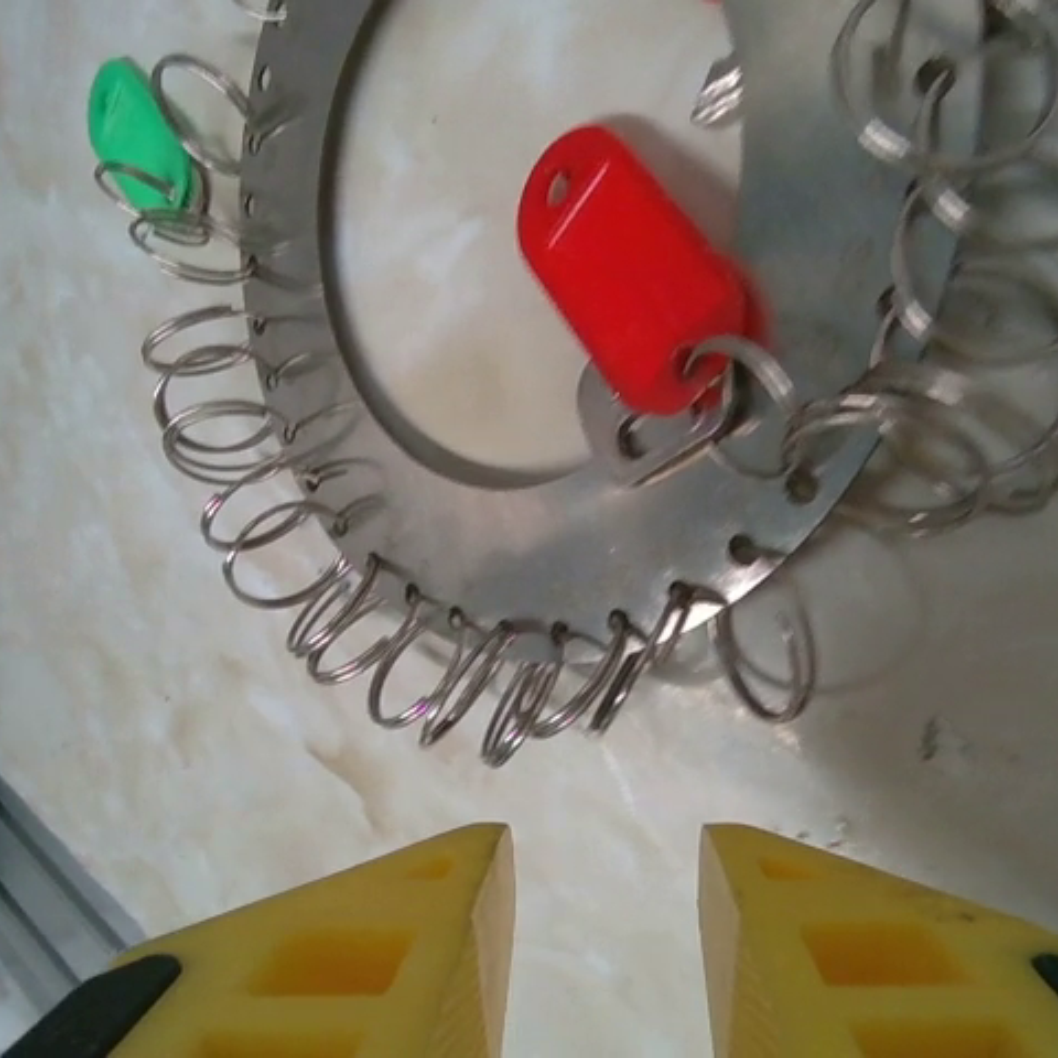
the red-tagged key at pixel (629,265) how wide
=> 2.1 centimeters
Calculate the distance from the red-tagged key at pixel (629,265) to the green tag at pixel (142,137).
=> 13.8 centimeters
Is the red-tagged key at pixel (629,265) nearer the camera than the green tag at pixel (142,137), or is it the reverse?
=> The red-tagged key
